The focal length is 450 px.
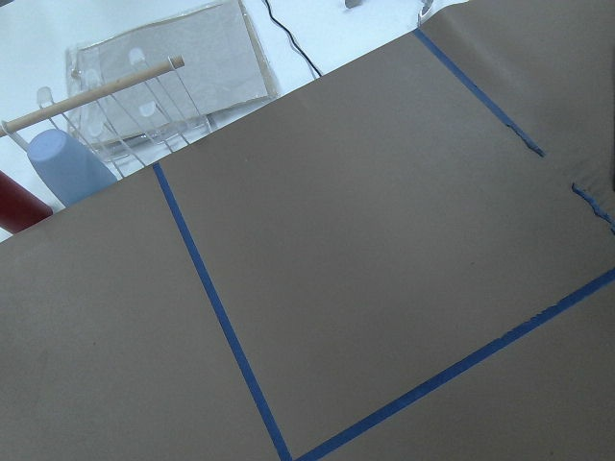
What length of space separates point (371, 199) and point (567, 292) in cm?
22.3

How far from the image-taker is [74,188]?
57.7cm

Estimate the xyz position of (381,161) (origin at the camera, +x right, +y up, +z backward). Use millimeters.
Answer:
(89, 86, -541)

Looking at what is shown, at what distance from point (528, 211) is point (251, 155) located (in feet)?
1.095

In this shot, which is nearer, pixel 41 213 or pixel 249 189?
pixel 249 189

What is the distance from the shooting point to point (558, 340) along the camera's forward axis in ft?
1.400

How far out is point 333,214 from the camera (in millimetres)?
520

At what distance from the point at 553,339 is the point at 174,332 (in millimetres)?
385

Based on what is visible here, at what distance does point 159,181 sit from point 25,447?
326mm

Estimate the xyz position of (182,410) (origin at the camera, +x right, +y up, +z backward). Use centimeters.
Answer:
(-12.6, -17.8, -44.8)

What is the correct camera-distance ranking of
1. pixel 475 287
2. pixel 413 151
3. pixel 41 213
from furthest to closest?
pixel 41 213
pixel 413 151
pixel 475 287

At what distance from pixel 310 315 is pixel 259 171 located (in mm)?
197

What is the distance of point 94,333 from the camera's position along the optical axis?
0.498 m

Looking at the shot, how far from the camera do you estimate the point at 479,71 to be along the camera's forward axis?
57.8cm

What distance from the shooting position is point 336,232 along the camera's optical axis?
1.671ft

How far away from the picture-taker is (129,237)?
0.546 m

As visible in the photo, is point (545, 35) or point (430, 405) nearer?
point (430, 405)

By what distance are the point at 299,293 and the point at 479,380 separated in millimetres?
196

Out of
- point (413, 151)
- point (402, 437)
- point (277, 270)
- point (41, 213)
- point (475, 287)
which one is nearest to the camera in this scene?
point (402, 437)

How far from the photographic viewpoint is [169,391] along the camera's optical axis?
458mm

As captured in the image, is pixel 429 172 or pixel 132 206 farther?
pixel 132 206

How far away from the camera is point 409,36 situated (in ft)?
2.036

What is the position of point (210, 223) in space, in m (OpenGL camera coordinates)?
(-0.117, 0.012, -0.538)
